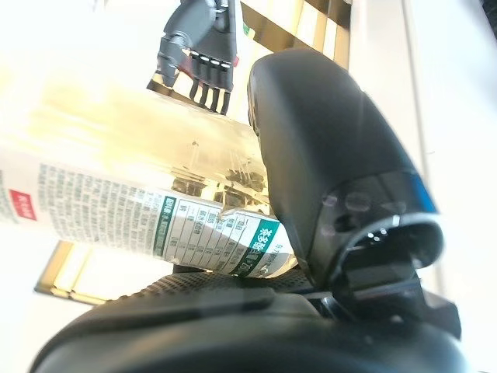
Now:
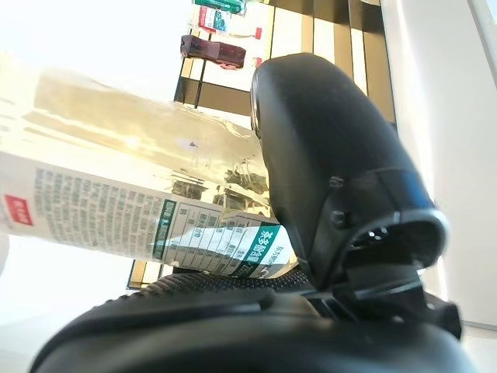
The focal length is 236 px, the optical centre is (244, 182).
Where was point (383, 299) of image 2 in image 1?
on the gripper
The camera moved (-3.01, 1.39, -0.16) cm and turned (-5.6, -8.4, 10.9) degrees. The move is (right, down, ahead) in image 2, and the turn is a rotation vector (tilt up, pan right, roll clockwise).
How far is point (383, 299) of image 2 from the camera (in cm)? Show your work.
Same point in image 1: it moves with the camera, so can't triangulate
Estimated depth: about 4.6 cm
